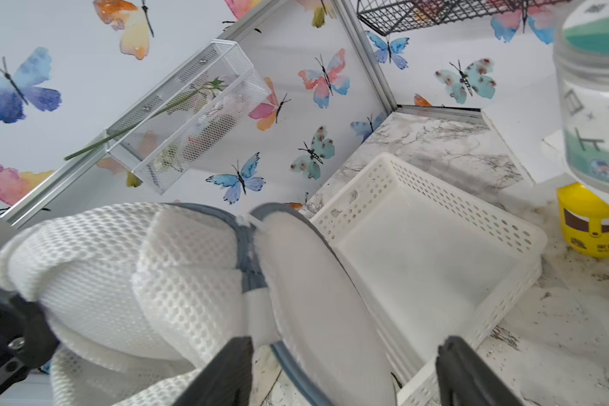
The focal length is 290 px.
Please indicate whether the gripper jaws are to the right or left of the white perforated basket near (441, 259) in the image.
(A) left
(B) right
A
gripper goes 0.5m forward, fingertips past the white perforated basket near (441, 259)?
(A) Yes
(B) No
A
